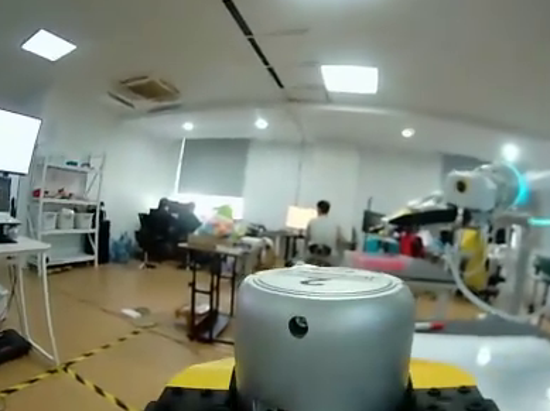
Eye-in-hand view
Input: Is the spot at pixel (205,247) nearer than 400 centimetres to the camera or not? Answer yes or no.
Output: yes
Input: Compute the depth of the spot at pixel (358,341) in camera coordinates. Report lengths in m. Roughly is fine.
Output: 0.06 metres
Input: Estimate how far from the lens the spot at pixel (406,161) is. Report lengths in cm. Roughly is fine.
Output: 477 centimetres
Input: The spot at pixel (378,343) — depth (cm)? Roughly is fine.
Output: 6 centimetres
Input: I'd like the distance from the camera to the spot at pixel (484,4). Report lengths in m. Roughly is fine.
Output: 1.38 metres
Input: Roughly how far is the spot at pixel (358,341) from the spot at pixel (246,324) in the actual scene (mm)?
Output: 30 millimetres
